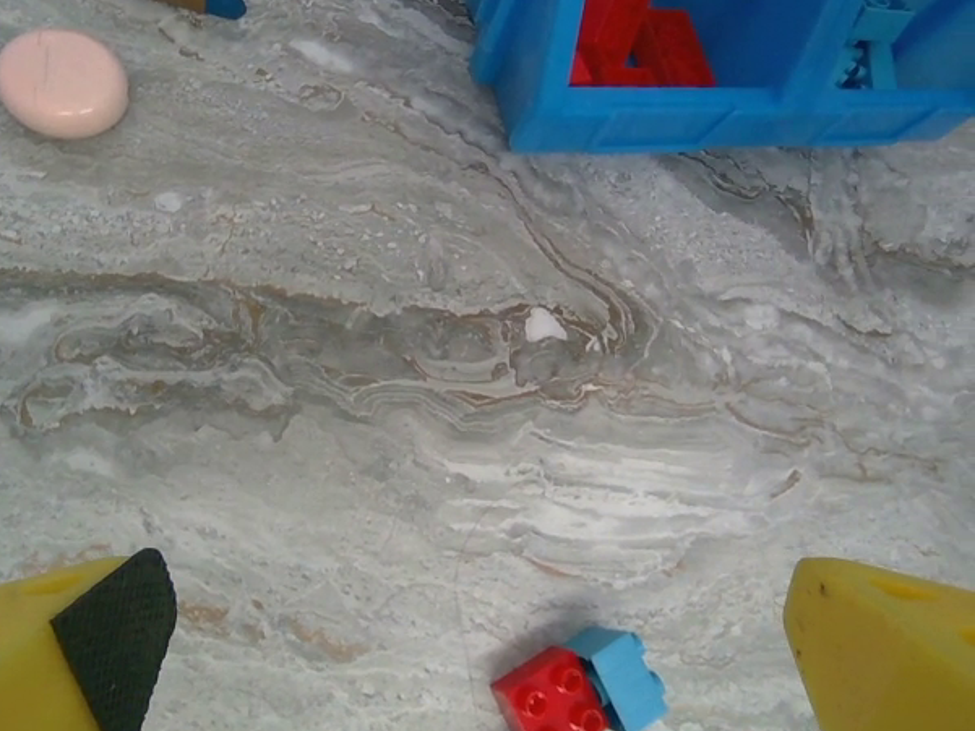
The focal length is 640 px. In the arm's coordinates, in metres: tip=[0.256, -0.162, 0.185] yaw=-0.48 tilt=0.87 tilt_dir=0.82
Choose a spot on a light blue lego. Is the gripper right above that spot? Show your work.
Light blue lego: pixel (630, 692)
Spot straight below the gripper: (342, 602)
Offset right in the image ≈ 0.105 m
Offset up in the image ≈ -0.032 m
Image right, in the arm's axes = (cos(yaw), sin(yaw)) = (cos(-0.48), sin(-0.48)) = (0.887, -0.462)
Image up, in the arm's axes = (-sin(yaw), cos(yaw)) = (0.462, 0.887)
Move = offset right × image right + offset up × image up = 0.105 × (0.887, -0.462) + (-0.032) × (0.462, 0.887) = (0.078, -0.077) m
Target = tip + move = (0.256, -0.162) + (0.078, -0.077) = (0.334, -0.239) m
Length of the move = √(0.078² + (-0.077)²) = 0.110 m
Lined up (within 0.02 m)? 0.110 ≥ 0.02, so no
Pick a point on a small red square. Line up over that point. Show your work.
Small red square: pixel (547, 701)
Spot straight below the gripper: (342, 602)
Offset right in the image ≈ 0.074 m
Offset up in the image ≈ -0.035 m
Image right, in the arm's axes = (cos(yaw), sin(yaw)) = (cos(-0.48), sin(-0.48)) = (0.887, -0.462)
Image up, in the arm's axes = (-sin(yaw), cos(yaw)) = (0.462, 0.887)
Move = offset right × image right + offset up × image up = 0.074 × (0.887, -0.462) + (-0.035) × (0.462, 0.887) = (0.049, -0.065) m
Target = tip + move = (0.256, -0.162) + (0.049, -0.065) = (0.305, -0.227) m
Length of the move = √(0.049² + (-0.065)²) = 0.081 m
Lined up before moving (within 0.02 m)? 0.081 ≥ 0.02, so no
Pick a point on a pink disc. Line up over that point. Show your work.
Pink disc: pixel (60, 81)
Spot straight below the gripper: (342, 602)
Offset right in the image ≈ -0.133 m
Offset up in the image ≈ 0.200 m
Image right, in the arm's axes = (cos(yaw), sin(yaw)) = (cos(-0.48), sin(-0.48)) = (0.887, -0.462)
Image up, in the arm's axes = (-sin(yaw), cos(yaw)) = (0.462, 0.887)
Move = offset right × image right + offset up × image up = -0.133 × (0.887, -0.462) + 0.200 × (0.462, 0.887) = (-0.026, 0.239) m
Target = tip + move = (0.256, -0.162) + (-0.026, 0.239) = (0.230, 0.077) m
Length of the move = √((-0.026)² + 0.239²) = 0.240 m
Lined up before moving (within 0.02 m)? 0.240 ≥ 0.02, so no
